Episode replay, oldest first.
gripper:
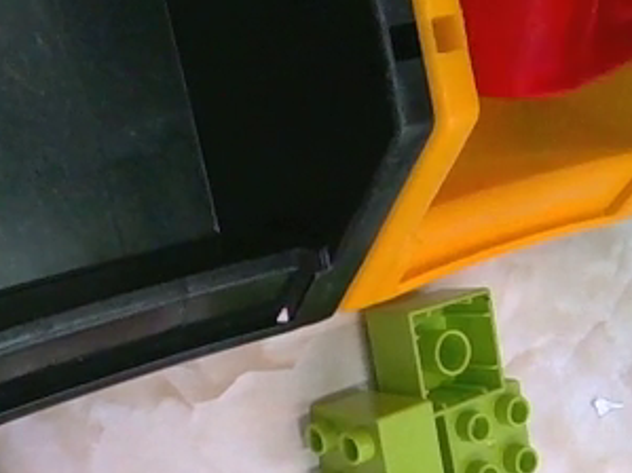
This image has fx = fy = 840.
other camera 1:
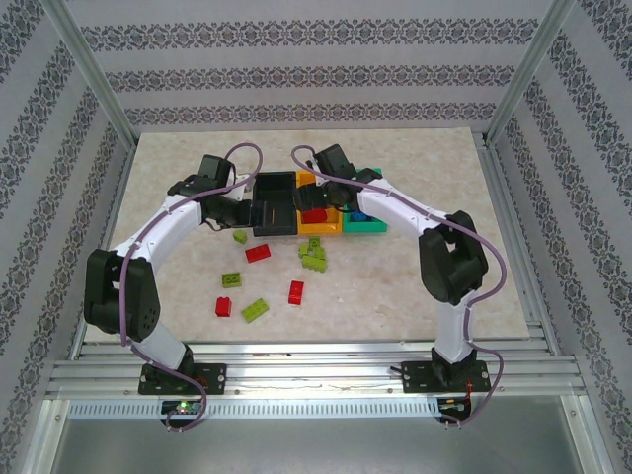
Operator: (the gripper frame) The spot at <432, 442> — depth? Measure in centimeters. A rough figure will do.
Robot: ~23 centimeters.
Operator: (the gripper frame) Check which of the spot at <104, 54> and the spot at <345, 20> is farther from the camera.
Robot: The spot at <104, 54>.
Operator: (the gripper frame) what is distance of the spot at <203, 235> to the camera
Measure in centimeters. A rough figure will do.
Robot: ~23 centimeters.
